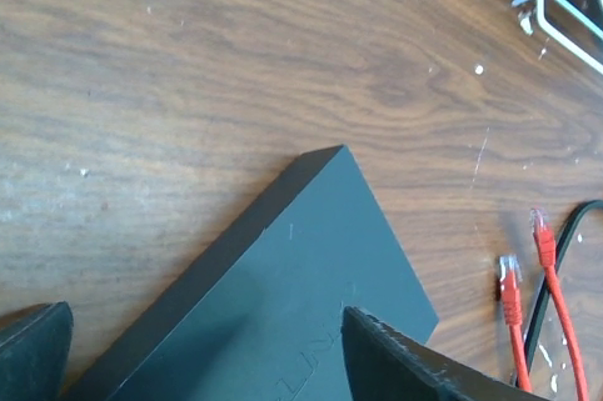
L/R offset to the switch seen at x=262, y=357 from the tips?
1.8 cm right
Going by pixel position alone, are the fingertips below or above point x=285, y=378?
above
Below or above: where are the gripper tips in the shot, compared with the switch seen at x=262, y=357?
above
